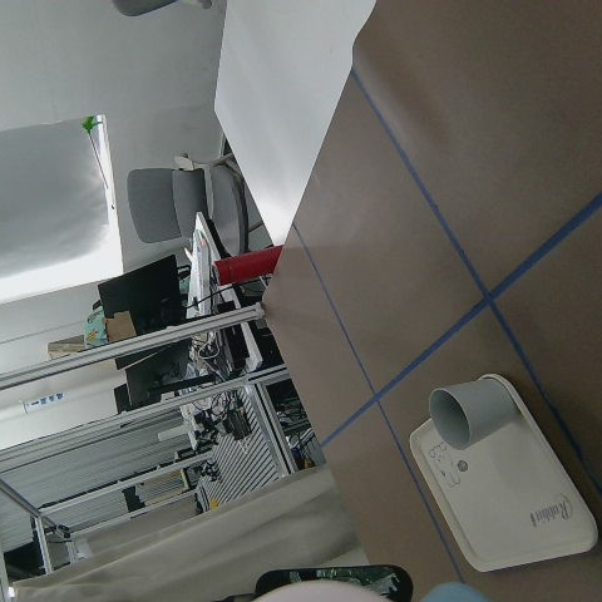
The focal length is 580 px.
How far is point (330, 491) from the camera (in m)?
1.90
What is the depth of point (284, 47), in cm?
127.5
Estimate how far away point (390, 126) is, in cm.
80.5
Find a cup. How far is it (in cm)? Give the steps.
Position in the image: (468, 410)
Endpoints: (436, 425), (507, 390)
Size in the image = sqrt((507 - 436)^2 + (425 - 390)^2) = 79 px
Real size: about 9.7 cm
Distance = focal length * real size / size in the image = 580 * 9.7 / 79 = 71.2 cm
